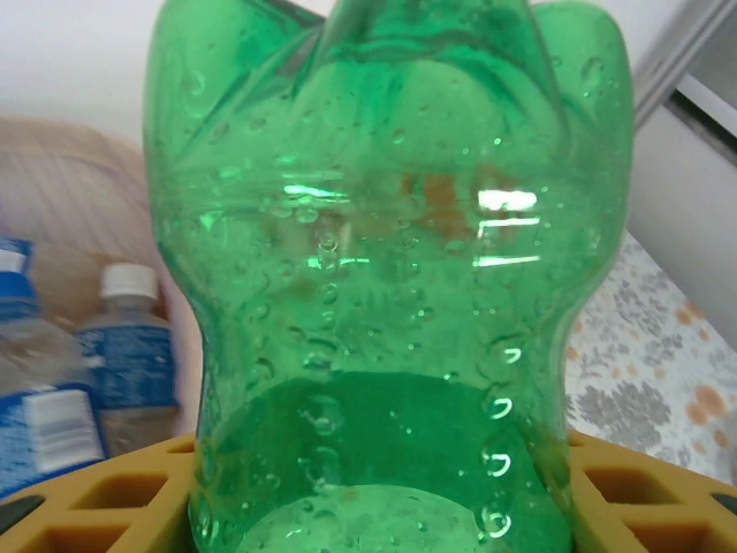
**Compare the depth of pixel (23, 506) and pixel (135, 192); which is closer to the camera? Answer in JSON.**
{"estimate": "pixel (23, 506)"}

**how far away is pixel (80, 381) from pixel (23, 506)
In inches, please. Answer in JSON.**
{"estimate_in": 7.0}

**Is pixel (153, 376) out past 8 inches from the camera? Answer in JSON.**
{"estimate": true}

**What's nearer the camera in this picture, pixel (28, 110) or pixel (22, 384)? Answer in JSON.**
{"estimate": "pixel (22, 384)"}

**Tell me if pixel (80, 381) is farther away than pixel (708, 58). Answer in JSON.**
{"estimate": false}

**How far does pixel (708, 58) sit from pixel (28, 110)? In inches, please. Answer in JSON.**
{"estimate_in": 38.4}

